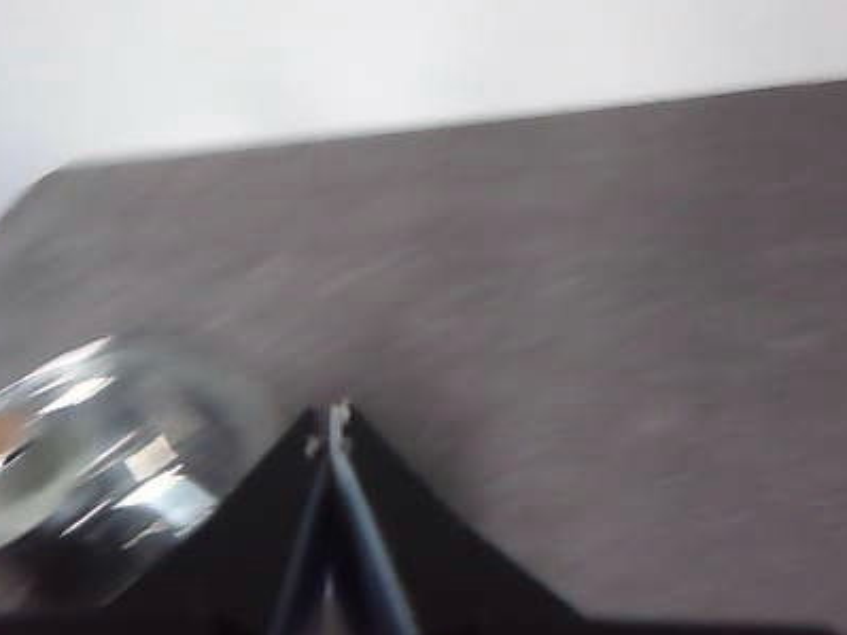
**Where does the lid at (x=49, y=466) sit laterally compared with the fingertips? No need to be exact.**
125 millimetres to the left

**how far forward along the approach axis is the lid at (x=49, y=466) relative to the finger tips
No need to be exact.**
250 millimetres

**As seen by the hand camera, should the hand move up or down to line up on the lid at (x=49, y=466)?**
down

